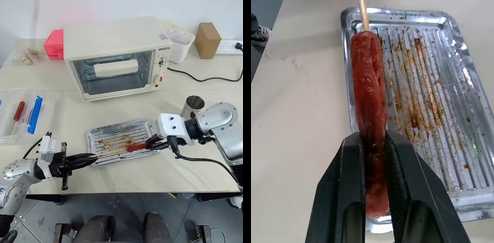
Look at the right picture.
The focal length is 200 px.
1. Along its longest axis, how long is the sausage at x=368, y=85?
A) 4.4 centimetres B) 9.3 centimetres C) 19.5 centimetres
B
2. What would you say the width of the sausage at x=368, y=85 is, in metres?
0.012 metres
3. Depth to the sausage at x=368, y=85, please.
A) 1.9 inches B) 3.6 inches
B
